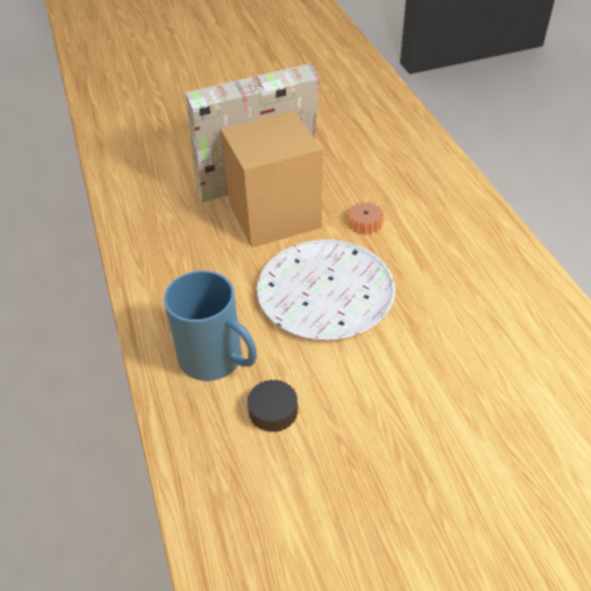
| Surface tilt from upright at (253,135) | 90 deg |
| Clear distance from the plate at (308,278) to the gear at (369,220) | 1.3 inches |
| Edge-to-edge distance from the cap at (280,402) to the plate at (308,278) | 3.0 inches |
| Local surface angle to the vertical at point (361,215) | 89 deg |
